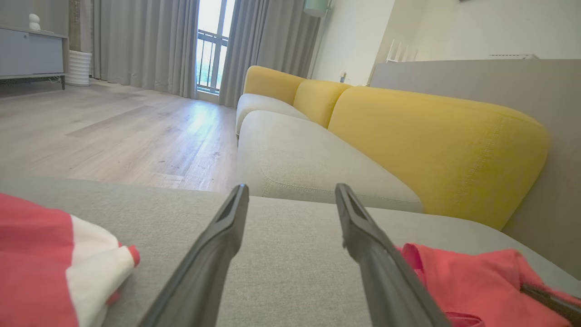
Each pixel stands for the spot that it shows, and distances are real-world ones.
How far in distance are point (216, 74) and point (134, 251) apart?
3.729m

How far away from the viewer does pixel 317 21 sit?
3.223 meters

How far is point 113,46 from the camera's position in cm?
279.9

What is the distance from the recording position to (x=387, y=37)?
5.483ft

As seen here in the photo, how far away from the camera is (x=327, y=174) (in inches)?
25.20

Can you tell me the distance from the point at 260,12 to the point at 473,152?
11.043 ft

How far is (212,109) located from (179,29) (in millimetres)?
1196

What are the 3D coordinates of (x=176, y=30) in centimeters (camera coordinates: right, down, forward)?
(-152.6, -191.2, 291.0)

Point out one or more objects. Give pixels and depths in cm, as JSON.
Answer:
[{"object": "garment", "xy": [462, 282], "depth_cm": 22.5}, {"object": "sofa seat", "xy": [299, 159], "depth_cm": 68.2}]

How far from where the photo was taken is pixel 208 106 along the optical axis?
303.0cm

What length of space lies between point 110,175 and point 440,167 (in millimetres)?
1322

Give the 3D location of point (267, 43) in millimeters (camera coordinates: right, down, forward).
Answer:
(-328, -1878, 3195)

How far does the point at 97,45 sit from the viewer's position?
9.026 feet

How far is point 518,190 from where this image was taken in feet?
2.240

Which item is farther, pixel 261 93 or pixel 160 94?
pixel 160 94

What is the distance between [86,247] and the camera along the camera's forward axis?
199mm

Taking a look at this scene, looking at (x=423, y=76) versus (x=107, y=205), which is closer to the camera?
(x=107, y=205)

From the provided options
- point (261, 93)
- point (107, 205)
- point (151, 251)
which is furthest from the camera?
point (261, 93)
